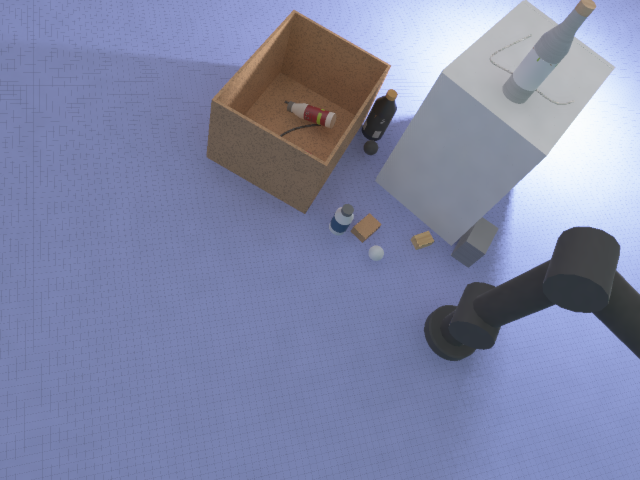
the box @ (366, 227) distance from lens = 4.4 feet.
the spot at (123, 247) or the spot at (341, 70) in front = The spot at (123, 247).
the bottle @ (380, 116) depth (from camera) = 4.6 feet.
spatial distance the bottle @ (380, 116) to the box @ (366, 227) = 1.1 feet.
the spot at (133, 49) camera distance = 4.7 feet.
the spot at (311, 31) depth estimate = 4.5 feet.
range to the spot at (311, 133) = 4.8 feet.
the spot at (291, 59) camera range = 4.8 feet.
